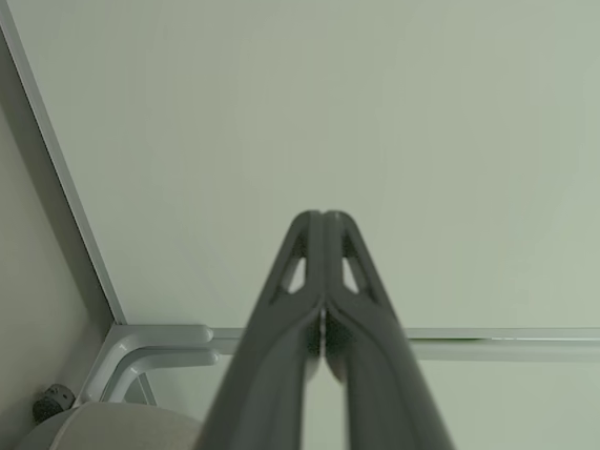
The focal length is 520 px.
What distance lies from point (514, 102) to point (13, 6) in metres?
0.630

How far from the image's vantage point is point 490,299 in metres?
0.845

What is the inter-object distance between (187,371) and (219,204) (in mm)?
426

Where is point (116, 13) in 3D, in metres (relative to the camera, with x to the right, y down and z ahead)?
(-0.221, -0.257, 0.611)

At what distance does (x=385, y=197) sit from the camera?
74.2 centimetres

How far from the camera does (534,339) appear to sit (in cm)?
89.7

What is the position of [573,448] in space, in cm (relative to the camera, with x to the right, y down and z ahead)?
(56.7, 46.3, 106.8)

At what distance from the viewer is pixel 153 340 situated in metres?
0.952

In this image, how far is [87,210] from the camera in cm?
80.0

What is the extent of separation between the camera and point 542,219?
0.737 metres

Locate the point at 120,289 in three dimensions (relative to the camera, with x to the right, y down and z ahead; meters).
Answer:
(-0.309, 0.111, 0.902)

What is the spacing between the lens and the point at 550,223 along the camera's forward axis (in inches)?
29.13

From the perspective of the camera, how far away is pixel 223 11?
600 millimetres

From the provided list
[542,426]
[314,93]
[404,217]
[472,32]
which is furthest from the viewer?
[542,426]

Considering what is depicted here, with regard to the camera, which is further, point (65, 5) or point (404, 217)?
point (404, 217)

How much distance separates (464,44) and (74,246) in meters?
0.725

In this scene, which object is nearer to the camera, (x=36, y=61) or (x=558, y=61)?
(x=558, y=61)

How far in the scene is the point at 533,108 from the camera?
2.074ft

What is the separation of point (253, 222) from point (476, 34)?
15.97 inches

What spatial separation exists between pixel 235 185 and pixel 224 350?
374 millimetres

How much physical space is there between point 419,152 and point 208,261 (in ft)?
1.246

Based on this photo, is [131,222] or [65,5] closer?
[65,5]

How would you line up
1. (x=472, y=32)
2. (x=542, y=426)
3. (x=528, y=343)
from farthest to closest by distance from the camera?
1. (x=542, y=426)
2. (x=528, y=343)
3. (x=472, y=32)
